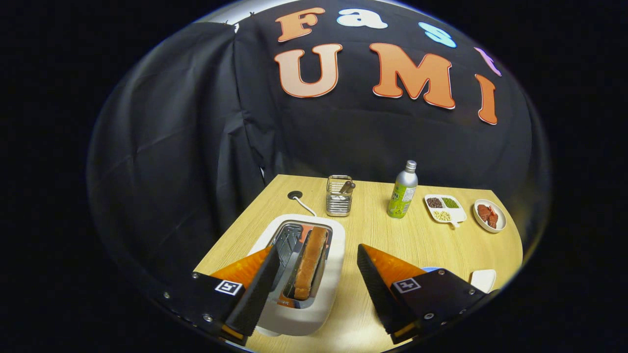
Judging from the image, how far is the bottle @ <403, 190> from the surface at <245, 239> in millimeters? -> The direct distance between the bottle @ <403, 190> and the surface at <245, 239> works out to 463 millimeters.
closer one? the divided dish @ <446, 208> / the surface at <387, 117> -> From the camera's viewpoint, the closer of the divided dish @ <446, 208> and the surface at <387, 117> is the divided dish @ <446, 208>.
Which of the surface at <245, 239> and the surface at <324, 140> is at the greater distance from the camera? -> Of the two, the surface at <245, 239> and the surface at <324, 140>, the farther is the surface at <324, 140>.
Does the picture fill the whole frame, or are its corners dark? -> The corners are black, because the wide fisheye-style view only fills a rounded area in the middle.
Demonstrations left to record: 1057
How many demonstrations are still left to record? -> 1057 demonstrations
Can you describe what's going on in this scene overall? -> A gripper with black and orange jaws is reaching over a light wooden table toward a white appliance that looks like a toaster with bread in it. Farther back on the table are a wire basket, a green and silver bottle, a divided dish and a small bowl of food. Behind it all hangs dark fabric with big colourful letters on it.
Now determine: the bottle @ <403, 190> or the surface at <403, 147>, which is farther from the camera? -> For the bottle @ <403, 190> versus the surface at <403, 147>, the deeper object is the surface at <403, 147>.
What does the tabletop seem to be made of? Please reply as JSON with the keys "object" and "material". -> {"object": "tabletop", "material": "wood or wood-look laminate"}
